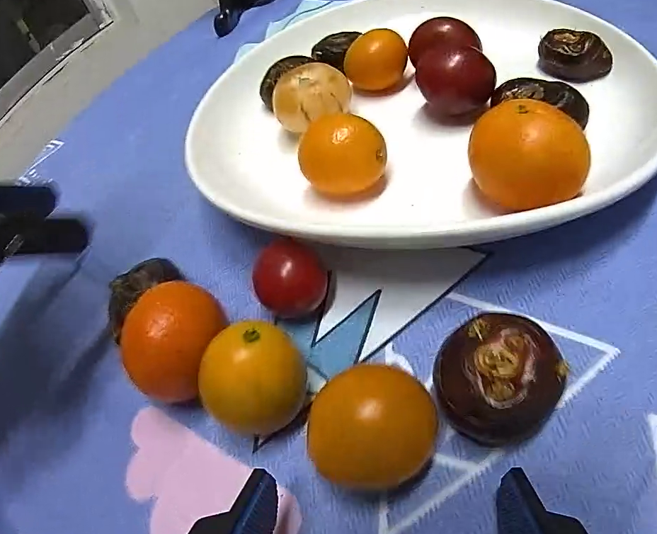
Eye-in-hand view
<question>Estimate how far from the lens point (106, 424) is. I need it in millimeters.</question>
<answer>169</answer>
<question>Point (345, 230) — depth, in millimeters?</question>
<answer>140</answer>
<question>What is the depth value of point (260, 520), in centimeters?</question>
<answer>9.6</answer>
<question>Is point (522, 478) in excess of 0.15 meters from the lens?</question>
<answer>nope</answer>
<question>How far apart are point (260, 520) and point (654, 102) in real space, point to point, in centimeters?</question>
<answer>23.7</answer>
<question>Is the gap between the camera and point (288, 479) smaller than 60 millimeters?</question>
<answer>nope</answer>
